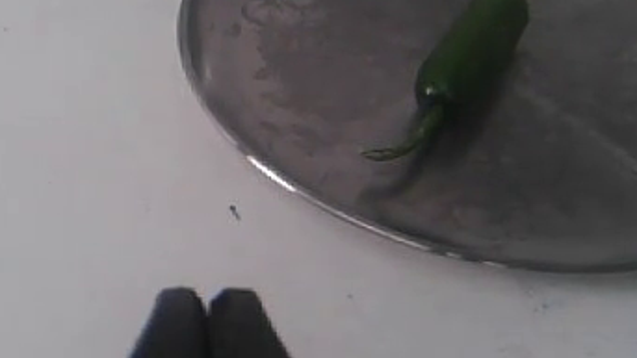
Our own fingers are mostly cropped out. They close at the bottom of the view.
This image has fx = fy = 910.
After going 500 millimeters forward, am I still short of the vegetable? Return a boolean.
false

What is the current distance between the fingertips and the plate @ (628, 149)? Use millimetres. No need to be exact.
267

By how much, and which way, is the vegetable off to the side of the gripper? Use millimetres. No need to be exact.
right: 105

